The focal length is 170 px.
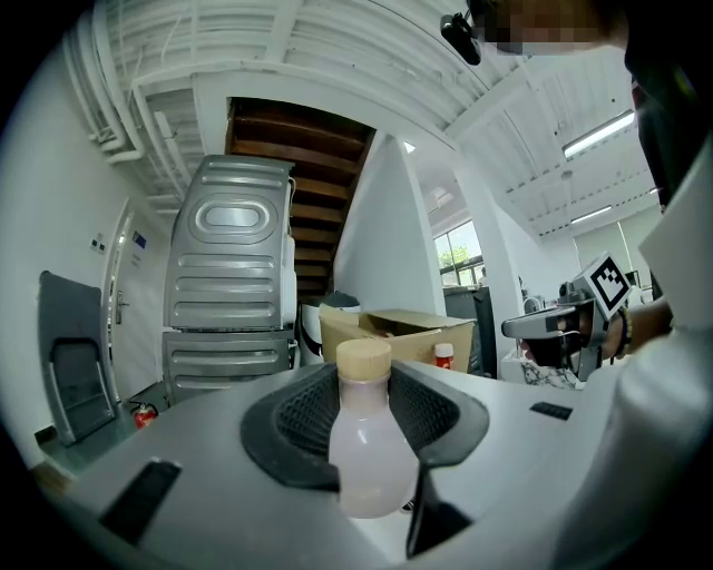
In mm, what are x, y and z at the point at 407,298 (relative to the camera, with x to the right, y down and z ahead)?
(340, 116, 1142)

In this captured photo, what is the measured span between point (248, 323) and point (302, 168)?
143.8 centimetres

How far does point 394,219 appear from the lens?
1272 mm

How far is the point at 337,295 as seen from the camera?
144.8cm

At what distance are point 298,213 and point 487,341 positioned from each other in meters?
2.26

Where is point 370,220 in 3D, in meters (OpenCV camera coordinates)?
(0.121, -0.616, 1.625)

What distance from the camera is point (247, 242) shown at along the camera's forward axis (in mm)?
602

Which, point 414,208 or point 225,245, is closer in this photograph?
point 225,245

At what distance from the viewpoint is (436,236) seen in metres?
6.07

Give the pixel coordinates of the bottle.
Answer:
[367,445]

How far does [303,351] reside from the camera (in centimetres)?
131.9

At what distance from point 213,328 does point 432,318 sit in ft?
3.07

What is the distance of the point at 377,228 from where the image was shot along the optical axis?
150.7cm

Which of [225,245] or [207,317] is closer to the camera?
[207,317]

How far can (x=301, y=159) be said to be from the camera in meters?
1.24

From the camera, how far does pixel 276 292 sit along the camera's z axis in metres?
0.63

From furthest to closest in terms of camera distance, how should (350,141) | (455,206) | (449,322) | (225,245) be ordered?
(455,206)
(350,141)
(449,322)
(225,245)

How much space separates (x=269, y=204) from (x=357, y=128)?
127.4 centimetres
